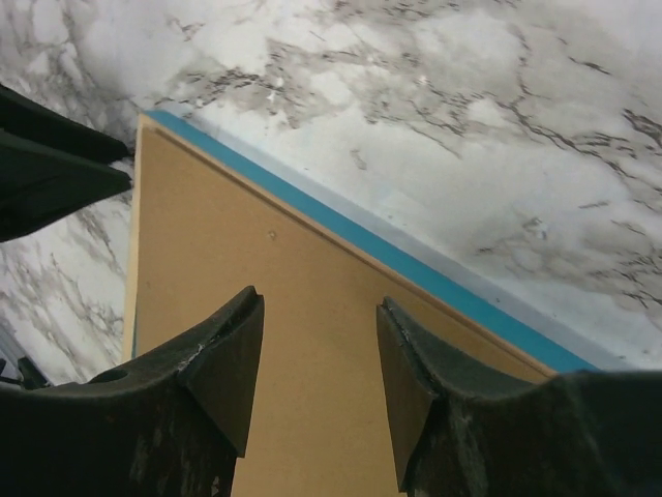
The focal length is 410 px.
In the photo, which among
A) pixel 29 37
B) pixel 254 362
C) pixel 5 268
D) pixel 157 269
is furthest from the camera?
pixel 5 268

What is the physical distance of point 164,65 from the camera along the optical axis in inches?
10.14

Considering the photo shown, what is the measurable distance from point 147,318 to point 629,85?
0.321m

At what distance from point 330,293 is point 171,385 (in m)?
0.136

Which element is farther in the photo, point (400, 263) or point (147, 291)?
point (147, 291)

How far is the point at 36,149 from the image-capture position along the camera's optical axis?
23.0 centimetres

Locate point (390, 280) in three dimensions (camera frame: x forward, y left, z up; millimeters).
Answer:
(179, -25, -13)

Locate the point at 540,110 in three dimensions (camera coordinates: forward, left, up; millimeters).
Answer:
(147, -76, 52)

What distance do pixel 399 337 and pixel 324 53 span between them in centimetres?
14.8

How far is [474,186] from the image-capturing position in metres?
0.167

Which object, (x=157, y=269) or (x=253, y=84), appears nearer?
(x=253, y=84)

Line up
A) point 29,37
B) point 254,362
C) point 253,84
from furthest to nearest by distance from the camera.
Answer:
point 29,37, point 253,84, point 254,362

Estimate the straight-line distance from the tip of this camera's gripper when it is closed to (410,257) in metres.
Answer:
0.061

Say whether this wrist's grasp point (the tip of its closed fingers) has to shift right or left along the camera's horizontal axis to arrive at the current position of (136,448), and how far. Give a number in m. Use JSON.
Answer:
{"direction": "left", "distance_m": 0.022}

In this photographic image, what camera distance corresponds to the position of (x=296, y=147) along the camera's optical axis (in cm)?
21.4

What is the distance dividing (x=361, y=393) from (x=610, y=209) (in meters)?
0.140

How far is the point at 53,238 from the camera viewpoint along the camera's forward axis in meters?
0.426

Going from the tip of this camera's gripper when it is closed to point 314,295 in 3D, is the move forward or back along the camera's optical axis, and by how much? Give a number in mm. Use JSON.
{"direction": "forward", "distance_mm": 60}

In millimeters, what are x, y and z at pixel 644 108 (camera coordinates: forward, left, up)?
(130, -101, 47)

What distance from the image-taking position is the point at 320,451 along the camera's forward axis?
0.788 ft

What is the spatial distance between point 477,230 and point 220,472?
131mm

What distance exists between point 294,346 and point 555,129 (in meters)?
0.163

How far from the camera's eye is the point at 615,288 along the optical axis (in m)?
0.147

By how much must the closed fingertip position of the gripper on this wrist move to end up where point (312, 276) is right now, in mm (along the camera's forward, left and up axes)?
(57, 5, 7)

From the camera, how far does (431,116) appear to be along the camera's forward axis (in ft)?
0.558

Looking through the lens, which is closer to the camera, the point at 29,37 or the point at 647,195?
the point at 647,195

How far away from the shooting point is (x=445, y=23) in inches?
6.23
